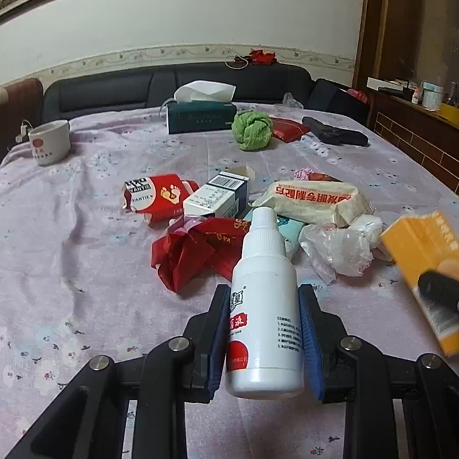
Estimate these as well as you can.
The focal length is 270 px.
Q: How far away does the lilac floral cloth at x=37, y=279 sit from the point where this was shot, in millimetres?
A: 168 millimetres
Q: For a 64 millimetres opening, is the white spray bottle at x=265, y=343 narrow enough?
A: Yes
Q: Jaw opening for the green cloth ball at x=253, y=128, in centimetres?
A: 7.0 centimetres
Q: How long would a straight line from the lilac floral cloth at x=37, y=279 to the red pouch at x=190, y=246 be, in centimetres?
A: 15.0 centimetres
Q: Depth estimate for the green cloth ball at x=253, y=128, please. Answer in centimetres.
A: 43.1 centimetres
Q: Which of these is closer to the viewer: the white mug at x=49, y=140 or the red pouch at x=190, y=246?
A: The red pouch
